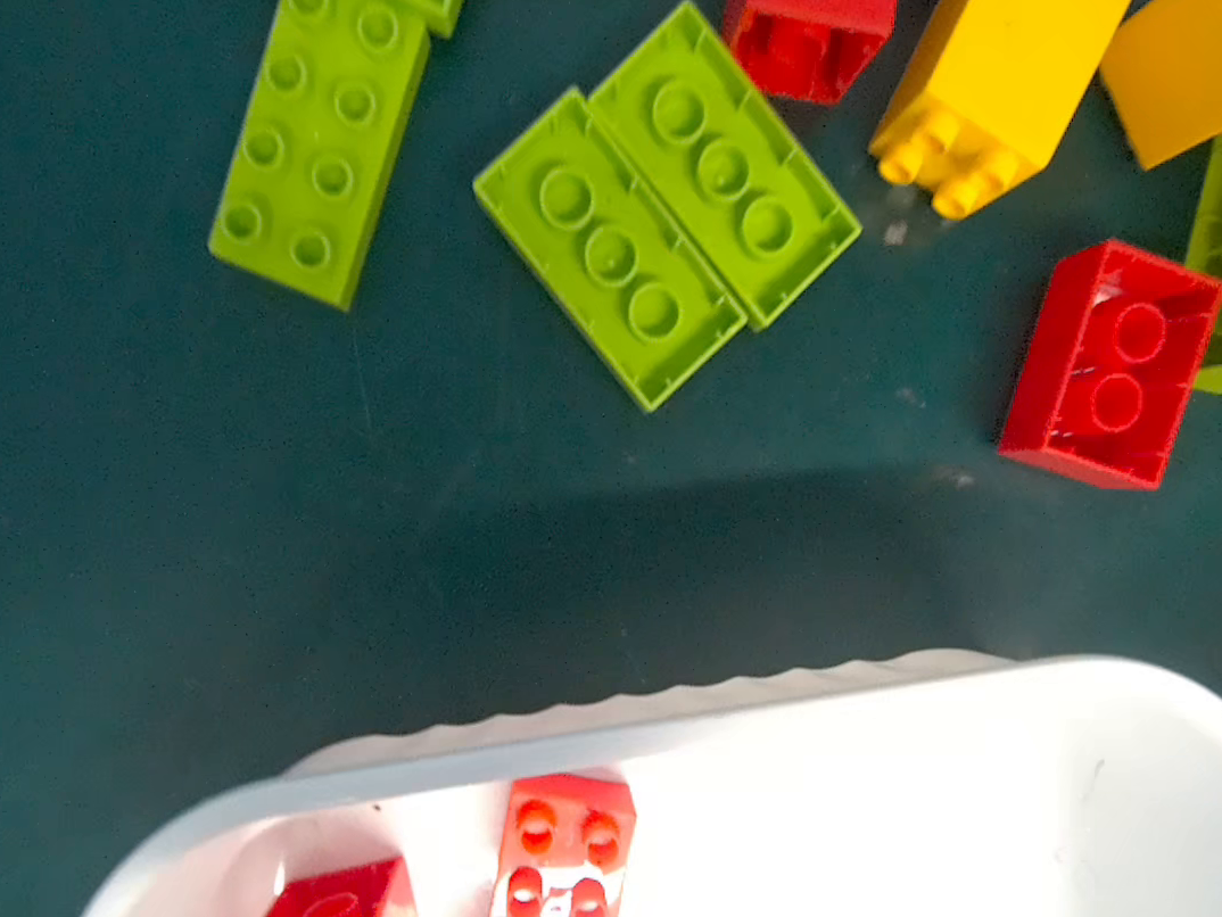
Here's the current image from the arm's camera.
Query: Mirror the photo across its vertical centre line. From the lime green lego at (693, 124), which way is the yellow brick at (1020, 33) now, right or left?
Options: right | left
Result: left
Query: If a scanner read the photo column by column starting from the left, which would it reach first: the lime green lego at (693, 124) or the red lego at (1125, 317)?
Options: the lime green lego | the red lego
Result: the lime green lego
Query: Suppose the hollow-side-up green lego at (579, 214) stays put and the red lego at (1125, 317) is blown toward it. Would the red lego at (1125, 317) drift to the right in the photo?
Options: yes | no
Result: no
